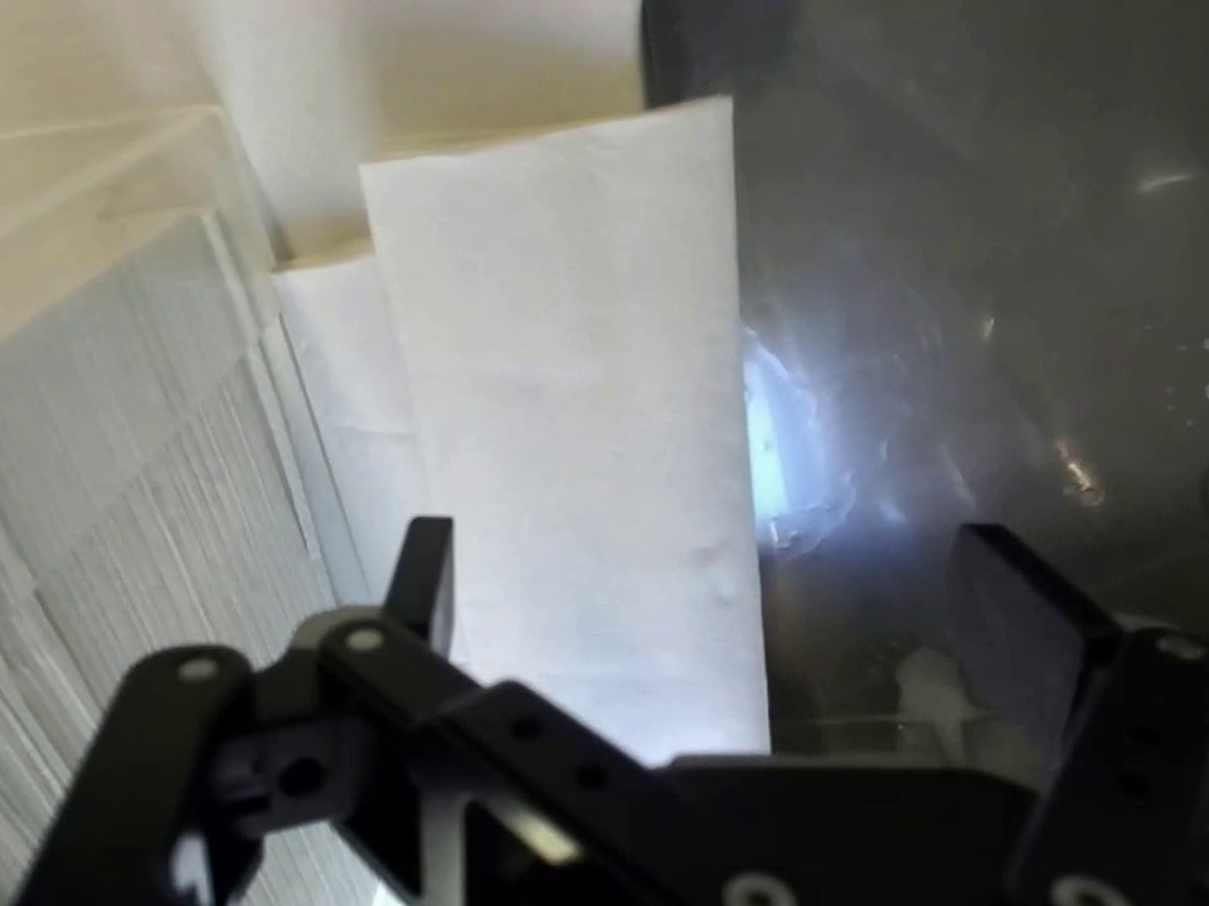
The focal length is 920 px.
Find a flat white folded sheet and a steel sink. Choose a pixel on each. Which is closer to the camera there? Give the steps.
Flat white folded sheet: pixel (583, 427), depth ~ 22.3 cm
Steel sink: pixel (974, 253), depth ~ 37.2 cm
Comparison: 22.3 < 37.2
Answer: flat white folded sheet
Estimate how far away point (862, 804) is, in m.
0.090
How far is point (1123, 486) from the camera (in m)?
0.420
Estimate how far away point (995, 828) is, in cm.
8.7
